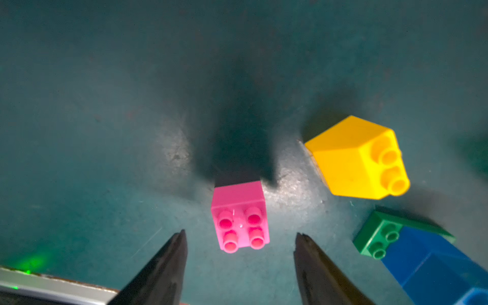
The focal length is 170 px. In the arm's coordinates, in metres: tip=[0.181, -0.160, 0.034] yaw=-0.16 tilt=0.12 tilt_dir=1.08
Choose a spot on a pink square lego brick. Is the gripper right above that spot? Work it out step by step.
Pink square lego brick: at (238, 209)
Spot straight below the gripper: (241, 236)
Error right in the picture ≈ -0.003 m
Error up in the picture ≈ 0.017 m
Picture right, in the arm's axes = (cos(yaw), sin(yaw)) = (cos(-0.16), sin(-0.16)) = (0.987, -0.159)
Picture up, in the arm's axes = (-sin(yaw), cos(yaw)) = (0.159, 0.987)
Move = error right × picture right + error up × picture up = -0.003 × (0.987, -0.159) + 0.017 × (0.159, 0.987) = (0.000, 0.017) m
Goal = tip + move = (0.181, -0.160) + (0.000, 0.017) = (0.181, -0.143) m
Distance to move = √(0.000² + 0.017²) = 0.017 m
Lined up (within 0.02 m)? 0.017 < 0.02, so yes
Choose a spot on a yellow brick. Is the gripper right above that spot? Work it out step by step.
Yellow brick: at (356, 153)
Spot straight below the gripper: (241, 236)
Error right in the picture ≈ 0.054 m
Error up in the picture ≈ 0.051 m
Picture right, in the arm's axes = (cos(yaw), sin(yaw)) = (cos(-0.16), sin(-0.16)) = (0.987, -0.159)
Picture up, in the arm's axes = (-sin(yaw), cos(yaw)) = (0.159, 0.987)
Move = error right × picture right + error up × picture up = 0.054 × (0.987, -0.159) + 0.051 × (0.159, 0.987) = (0.061, 0.042) m
Goal = tip + move = (0.181, -0.160) + (0.061, 0.042) = (0.242, -0.118) m
Distance to move = √(0.061² + 0.042²) = 0.074 m
Lined up (within 0.02 m)? 0.074 ≥ 0.02, so no
